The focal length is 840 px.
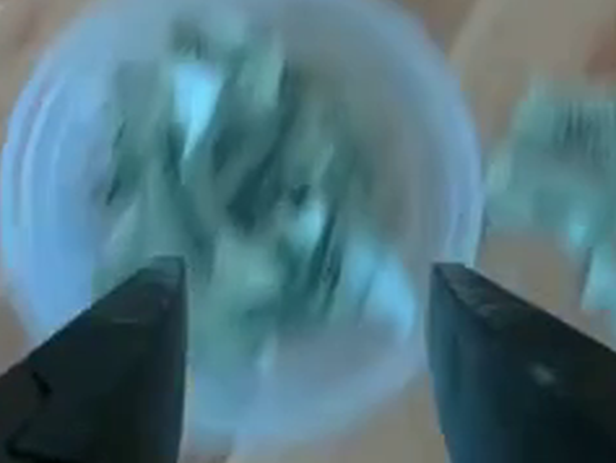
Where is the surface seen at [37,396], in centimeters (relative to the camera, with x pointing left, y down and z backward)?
(2.3, 1.4, -7.0)

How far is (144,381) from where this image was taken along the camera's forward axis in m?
0.082

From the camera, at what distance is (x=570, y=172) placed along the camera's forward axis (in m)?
0.283

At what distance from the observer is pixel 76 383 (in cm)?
7.3

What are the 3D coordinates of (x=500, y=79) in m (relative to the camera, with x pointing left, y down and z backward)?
(-0.063, -0.051, -0.281)

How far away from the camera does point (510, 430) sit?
0.296 feet

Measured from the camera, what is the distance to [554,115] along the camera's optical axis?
11.11 inches

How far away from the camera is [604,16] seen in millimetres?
286

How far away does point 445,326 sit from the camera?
11.1 centimetres

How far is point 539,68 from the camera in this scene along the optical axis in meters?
0.283

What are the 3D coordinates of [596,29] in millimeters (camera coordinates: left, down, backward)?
(-96, -68, -286)

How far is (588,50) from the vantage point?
11.26 inches
